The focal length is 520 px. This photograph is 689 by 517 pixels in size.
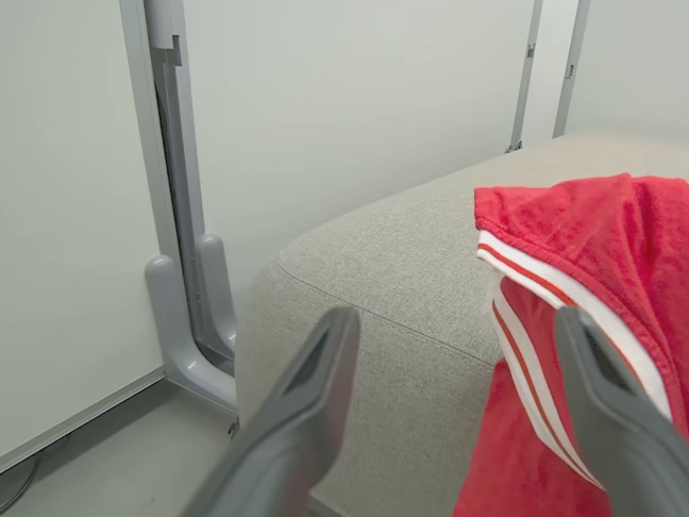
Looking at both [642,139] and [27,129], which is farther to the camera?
[642,139]

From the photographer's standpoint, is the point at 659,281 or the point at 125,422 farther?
the point at 125,422

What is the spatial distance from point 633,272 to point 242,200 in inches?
27.53

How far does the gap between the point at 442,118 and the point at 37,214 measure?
0.812m

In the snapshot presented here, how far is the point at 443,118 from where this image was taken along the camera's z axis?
1165 mm

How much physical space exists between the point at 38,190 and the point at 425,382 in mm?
450

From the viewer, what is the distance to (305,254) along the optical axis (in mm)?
525

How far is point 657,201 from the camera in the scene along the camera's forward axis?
0.601ft

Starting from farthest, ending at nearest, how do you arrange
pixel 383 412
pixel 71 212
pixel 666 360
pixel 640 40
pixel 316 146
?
pixel 640 40 > pixel 316 146 > pixel 71 212 > pixel 383 412 > pixel 666 360

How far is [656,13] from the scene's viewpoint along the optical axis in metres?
1.114

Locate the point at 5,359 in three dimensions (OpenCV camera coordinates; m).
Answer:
(-0.350, 0.107, 0.626)

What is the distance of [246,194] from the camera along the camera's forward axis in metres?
0.822

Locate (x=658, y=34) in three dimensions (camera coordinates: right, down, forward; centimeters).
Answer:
(73.7, -54.4, 112.2)

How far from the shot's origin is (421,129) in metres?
1.113

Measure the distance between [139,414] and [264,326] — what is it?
16.20 inches

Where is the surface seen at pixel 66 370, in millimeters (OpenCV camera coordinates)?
(-318, 133, 682)

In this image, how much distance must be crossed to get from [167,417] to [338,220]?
1.405ft

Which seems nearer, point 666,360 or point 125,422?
point 666,360

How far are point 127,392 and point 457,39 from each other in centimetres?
90.5

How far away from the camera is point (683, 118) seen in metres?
1.126

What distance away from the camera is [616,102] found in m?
1.269

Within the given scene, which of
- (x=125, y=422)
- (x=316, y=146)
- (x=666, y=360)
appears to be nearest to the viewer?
(x=666, y=360)

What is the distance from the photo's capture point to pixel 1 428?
642mm
